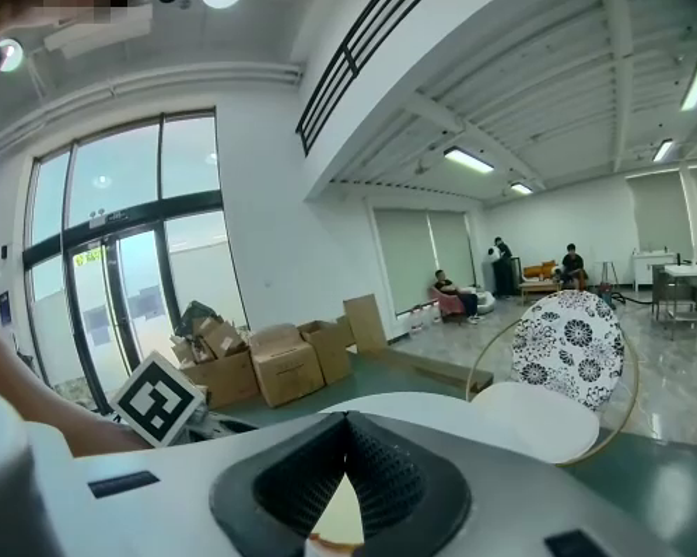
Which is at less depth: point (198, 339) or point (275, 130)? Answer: point (198, 339)
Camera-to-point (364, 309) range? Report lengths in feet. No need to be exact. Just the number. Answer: 11
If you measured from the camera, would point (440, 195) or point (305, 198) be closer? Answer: point (305, 198)
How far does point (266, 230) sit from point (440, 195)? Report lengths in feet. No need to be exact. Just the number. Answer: 13
